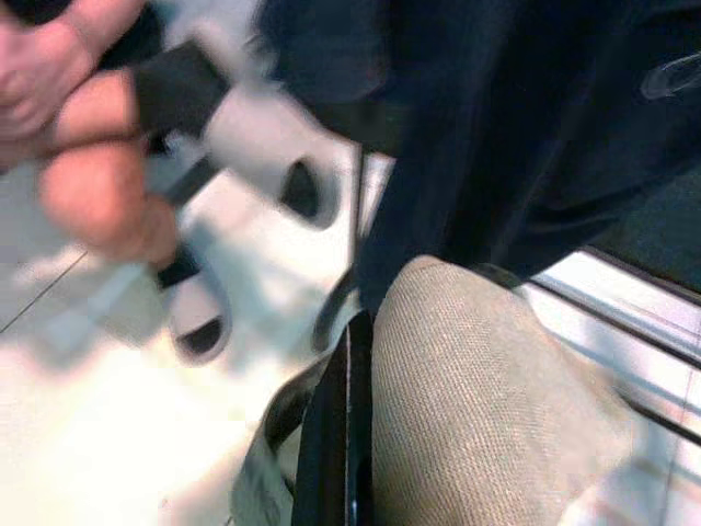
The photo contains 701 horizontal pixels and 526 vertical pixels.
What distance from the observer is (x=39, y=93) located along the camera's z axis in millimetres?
426

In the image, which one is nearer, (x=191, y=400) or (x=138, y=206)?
(x=138, y=206)

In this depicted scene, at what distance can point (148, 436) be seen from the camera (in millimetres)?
701

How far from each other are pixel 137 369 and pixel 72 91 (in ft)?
1.547

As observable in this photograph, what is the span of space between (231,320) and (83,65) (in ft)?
1.502

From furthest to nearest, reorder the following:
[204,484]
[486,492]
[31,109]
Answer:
[204,484]
[31,109]
[486,492]

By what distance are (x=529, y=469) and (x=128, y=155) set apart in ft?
1.736

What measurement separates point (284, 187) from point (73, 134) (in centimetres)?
22.5

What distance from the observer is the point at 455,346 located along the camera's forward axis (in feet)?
0.271

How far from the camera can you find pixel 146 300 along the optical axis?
816 mm

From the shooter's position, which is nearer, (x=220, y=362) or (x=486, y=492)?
(x=486, y=492)

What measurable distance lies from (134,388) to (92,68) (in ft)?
1.634

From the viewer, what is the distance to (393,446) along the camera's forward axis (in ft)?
0.242

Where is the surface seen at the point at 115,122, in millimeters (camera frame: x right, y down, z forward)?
(-245, -145, 456)

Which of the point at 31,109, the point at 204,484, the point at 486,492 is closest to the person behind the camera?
the point at 486,492

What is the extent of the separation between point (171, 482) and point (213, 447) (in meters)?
0.076

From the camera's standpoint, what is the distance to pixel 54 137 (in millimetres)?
452

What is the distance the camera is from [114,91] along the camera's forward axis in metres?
0.448

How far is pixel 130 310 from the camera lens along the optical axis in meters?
0.805

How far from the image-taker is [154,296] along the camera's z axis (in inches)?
32.36

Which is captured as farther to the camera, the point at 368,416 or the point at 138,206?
the point at 138,206

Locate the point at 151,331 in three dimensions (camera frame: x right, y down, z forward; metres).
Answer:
(-0.356, 0.122, 0.785)

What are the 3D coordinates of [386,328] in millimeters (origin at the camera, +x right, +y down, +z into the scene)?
(7, 13, 90)
